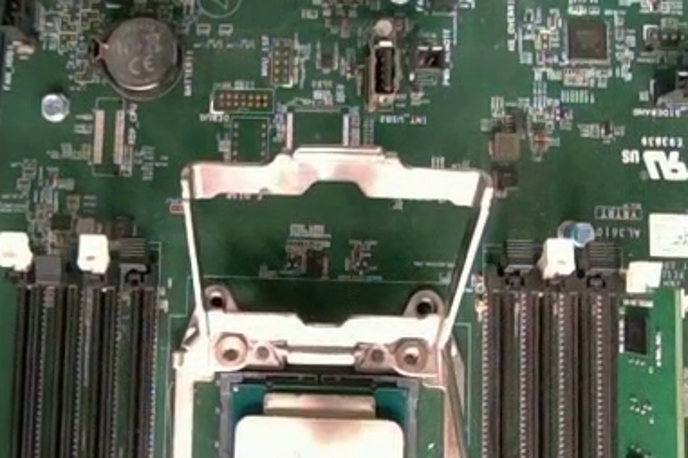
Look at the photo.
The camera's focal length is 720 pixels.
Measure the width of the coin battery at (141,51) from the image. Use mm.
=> 22 mm.
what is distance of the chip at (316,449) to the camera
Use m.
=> 0.179 m.
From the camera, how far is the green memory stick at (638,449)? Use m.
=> 0.170 m.
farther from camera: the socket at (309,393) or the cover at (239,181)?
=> The socket.
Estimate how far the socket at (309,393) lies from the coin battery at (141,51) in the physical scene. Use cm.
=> 10.1 cm.
